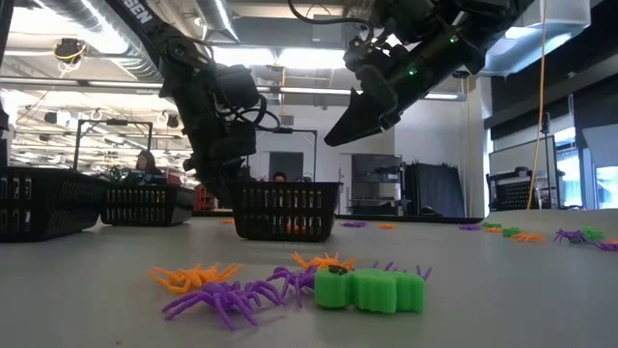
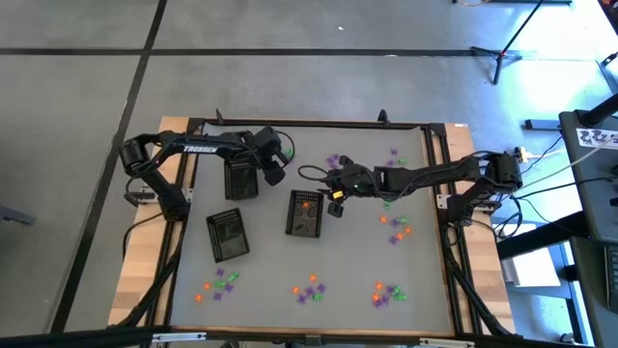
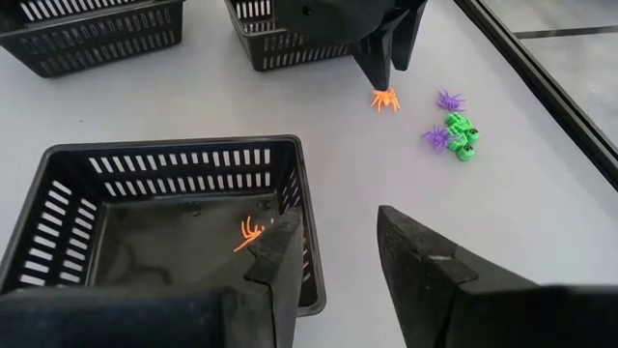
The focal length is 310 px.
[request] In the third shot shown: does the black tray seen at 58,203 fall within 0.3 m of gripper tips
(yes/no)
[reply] Yes
